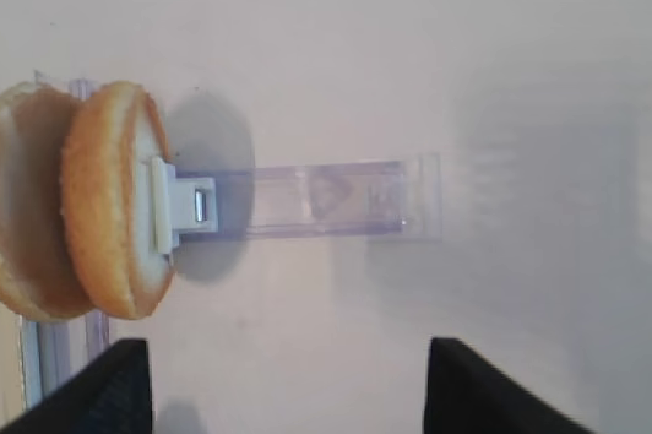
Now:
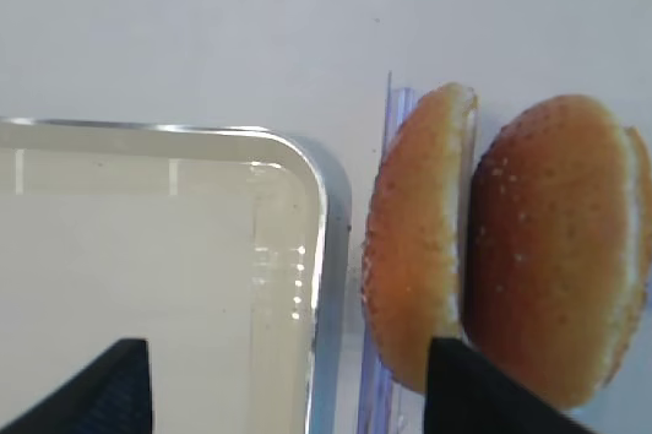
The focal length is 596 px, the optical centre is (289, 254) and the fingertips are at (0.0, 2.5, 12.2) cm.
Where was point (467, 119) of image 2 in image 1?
[0, 113]
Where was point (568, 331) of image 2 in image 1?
[87, 260]
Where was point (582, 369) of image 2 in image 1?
[107, 287]
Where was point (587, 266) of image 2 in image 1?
[85, 212]
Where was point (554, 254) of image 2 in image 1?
[70, 206]
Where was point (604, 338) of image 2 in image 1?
[111, 262]
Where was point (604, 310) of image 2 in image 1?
[103, 242]
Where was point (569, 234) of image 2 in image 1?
[73, 191]
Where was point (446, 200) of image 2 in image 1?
out of view
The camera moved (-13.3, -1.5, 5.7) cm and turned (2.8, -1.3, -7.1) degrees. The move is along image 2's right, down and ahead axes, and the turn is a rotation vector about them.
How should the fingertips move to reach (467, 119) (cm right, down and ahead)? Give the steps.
In image 1: (0, 113)
Lens distortion: small
With the camera's turn undone = (0, 113) rotated by (-2.8, 1.3, 7.1) degrees = (37, 112)
Disparity in x = 37 - 467 = -430 px
Pixels from centre = 37 - 289 = -252 px
Depth = (focal length * move right - pixels from centre * move ahead) / disparity = (596 * (-13.3) - (-252) * 5.7) / (-430) = (-7926.8 - (-1436.4)) / (-430) = -6490.4 / (-430) = 15.1 cm
Right of the camera = (x - centre x) * depth / focal length = (467 - 289) * 15.1 / 596 = 4.5 cm
Down from the camera = (y - centre y) * depth / focal length = (119 - 254) * 15.1 / 596 = -3.4 cm
Offset = (right, down, depth) - fingertips = (4.5, -3.4, 15.1) - (0.0, 2.5, 12.2) = (4.5, -5.9, 2.9) cm
Between the fingers? no
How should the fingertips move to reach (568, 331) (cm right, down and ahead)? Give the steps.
In image 1: (87, 260)
Lens distortion: small
With the camera's turn undone = (87, 260) rotated by (-2.8, 1.3, 7.1) degrees = (101, 265)
Disparity in x = 101 - 568 = -467 px
Pixels from centre = 101 - 289 = -188 px
Depth = (focal length * move right - pixels from centre * move ahead) / disparity = (596 * (-13.3) - (-188) * 5.7) / (-467) = (-7926.8 - (-1071.6)) / (-467) = -6855.2 / (-467) = 14.7 cm
Right of the camera = (x - centre x) * depth / focal length = (568 - 289) * 14.7 / 596 = 6.9 cm
Down from the camera = (y - centre y) * depth / focal length = (331 - 254) * 14.7 / 596 = 1.9 cm
Offset = (right, down, depth) - fingertips = (6.9, 1.9, 14.7) - (0.0, 2.5, 12.2) = (6.9, -0.6, 2.5) cm
Between the fingers? no
